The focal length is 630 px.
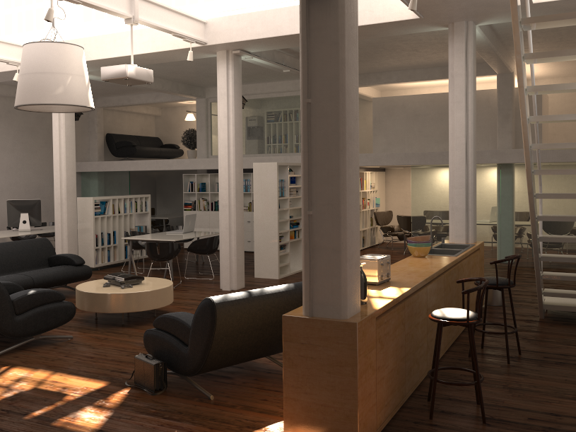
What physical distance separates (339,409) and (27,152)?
17.8 m

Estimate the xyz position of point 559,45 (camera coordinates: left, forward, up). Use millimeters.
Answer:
(-6298, 14693, 3960)

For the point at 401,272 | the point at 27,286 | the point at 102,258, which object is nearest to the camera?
the point at 401,272

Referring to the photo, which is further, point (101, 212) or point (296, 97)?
point (296, 97)

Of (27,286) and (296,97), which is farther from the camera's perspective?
(296,97)

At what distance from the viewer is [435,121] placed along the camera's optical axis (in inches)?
709

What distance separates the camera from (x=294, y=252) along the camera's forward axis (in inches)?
625

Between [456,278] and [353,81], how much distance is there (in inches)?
180

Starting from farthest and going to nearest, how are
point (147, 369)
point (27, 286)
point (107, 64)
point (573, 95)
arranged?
point (573, 95) > point (107, 64) > point (27, 286) > point (147, 369)

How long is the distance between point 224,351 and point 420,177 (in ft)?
38.2

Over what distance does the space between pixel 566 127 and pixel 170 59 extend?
500 inches

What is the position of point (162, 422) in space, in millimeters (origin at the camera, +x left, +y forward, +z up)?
(1218, 6120, -2006)

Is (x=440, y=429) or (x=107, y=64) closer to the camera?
(x=440, y=429)

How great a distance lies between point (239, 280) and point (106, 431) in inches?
292

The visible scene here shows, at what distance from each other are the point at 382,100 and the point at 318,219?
45.8 feet

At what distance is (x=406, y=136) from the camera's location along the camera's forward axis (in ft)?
60.4

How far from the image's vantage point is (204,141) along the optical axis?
20713mm

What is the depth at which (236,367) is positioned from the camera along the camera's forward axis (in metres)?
7.88

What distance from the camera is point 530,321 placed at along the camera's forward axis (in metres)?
10.3

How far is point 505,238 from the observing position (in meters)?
16.4

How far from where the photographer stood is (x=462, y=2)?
9.60 m

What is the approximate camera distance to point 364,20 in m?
10.8

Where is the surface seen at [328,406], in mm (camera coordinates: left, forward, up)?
(-338, 5363, -1609)
